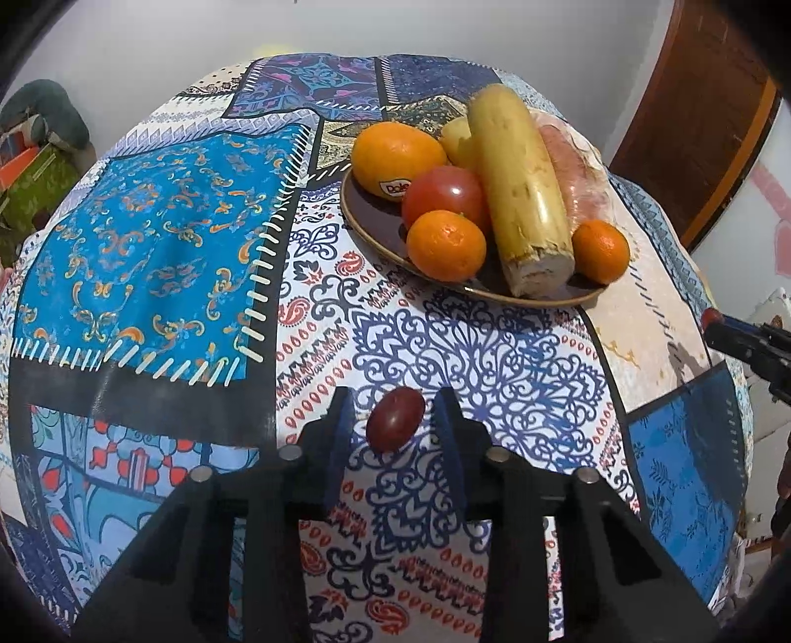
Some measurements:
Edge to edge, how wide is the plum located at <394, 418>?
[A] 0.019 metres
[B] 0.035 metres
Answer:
[A]
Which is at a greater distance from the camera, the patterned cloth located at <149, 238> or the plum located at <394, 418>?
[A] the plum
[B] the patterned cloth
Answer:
[B]
